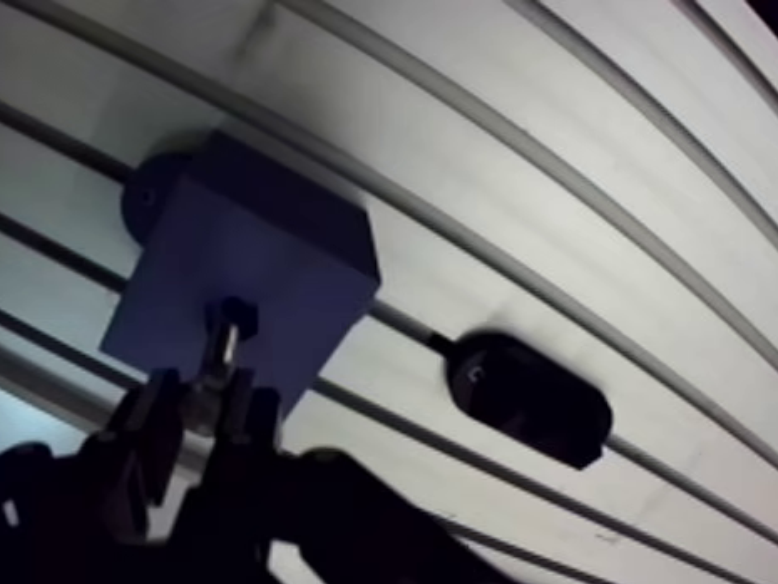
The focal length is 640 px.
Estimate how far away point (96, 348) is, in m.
0.307
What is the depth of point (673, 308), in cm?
29.4
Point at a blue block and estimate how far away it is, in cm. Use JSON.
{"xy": [258, 238], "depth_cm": 20.4}
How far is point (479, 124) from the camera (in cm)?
25.6
